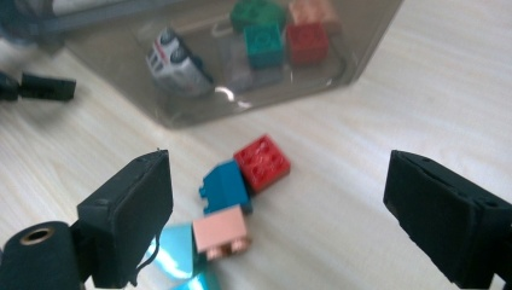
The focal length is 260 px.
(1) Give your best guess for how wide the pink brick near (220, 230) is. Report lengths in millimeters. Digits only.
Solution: 32
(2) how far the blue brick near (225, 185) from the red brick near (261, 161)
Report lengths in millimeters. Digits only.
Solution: 34
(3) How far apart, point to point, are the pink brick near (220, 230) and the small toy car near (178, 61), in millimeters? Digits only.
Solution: 105
